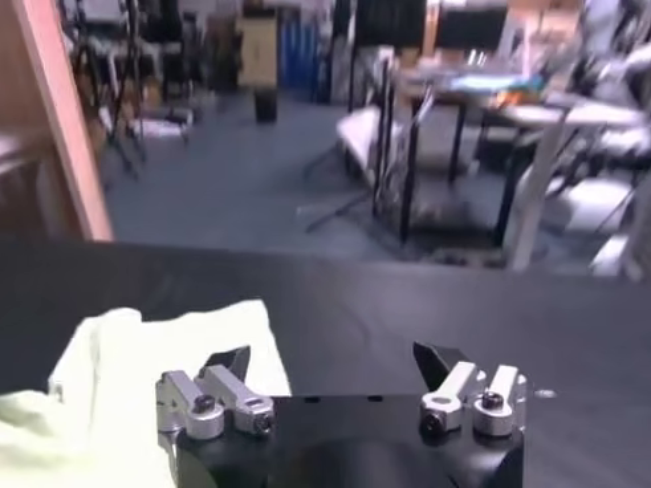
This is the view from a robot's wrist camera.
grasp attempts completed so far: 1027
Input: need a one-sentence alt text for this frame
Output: A robot gripper over a black tabletop with pale cloth on the left and a cluttered, blurry workspace behind.
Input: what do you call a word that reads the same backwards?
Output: A palindrome.
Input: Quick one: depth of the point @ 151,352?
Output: The camera is 32.8 cm from the point @ 151,352.
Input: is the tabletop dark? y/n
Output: Yes, it's black.
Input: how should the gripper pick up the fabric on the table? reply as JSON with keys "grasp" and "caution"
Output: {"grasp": "pinch a raised fold or loose edge, then lift slowly", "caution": "don't press the fingers hard into the table"}
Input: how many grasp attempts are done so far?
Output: So far 1027 grasp attempts have been completed.
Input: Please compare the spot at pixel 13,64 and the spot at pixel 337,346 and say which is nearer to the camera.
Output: The closer one is the spot at pixel 337,346.
